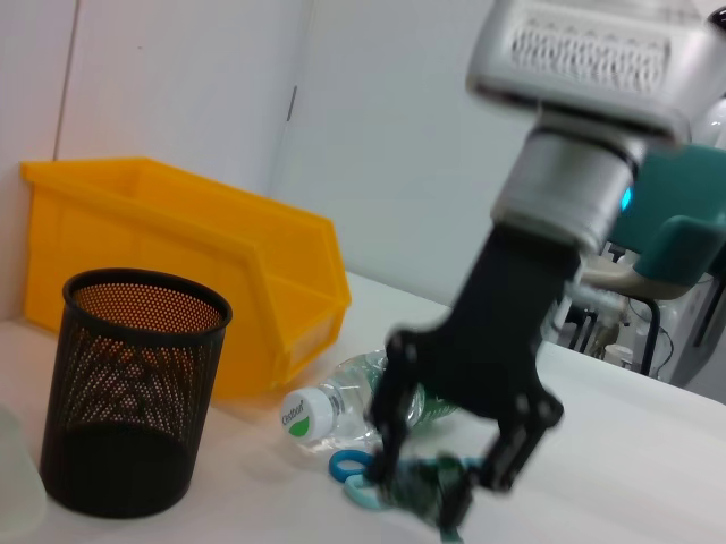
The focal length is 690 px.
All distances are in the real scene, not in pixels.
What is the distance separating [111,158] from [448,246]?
432mm

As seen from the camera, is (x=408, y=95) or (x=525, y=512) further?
(x=408, y=95)

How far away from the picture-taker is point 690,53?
260 millimetres

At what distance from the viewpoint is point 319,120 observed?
868 millimetres

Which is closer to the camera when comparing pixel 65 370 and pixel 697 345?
pixel 65 370

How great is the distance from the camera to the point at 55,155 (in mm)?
509

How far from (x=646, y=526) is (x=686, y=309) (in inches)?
65.32

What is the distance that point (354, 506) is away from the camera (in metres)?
0.408

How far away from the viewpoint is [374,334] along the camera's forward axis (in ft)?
2.257

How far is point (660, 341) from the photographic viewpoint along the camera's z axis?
183.3cm

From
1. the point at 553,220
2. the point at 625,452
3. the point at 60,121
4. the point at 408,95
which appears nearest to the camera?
the point at 553,220

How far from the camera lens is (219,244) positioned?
0.443 metres

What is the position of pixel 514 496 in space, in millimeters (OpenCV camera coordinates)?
(106, 148, 464)

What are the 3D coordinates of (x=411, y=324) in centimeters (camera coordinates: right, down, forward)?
(6.0, 5.4, 74.4)

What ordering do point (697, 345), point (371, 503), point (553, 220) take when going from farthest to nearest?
point (697, 345) > point (371, 503) > point (553, 220)

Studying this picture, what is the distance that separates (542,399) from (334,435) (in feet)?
0.582

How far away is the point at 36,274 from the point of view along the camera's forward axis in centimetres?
50.5

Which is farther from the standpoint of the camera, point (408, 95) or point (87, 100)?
point (408, 95)

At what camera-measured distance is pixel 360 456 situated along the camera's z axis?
1.484ft

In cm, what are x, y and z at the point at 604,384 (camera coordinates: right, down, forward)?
(25.9, 11.5, 72.6)

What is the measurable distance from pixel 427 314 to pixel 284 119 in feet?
1.005

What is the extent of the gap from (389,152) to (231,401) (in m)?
0.456

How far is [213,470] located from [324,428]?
7.0cm
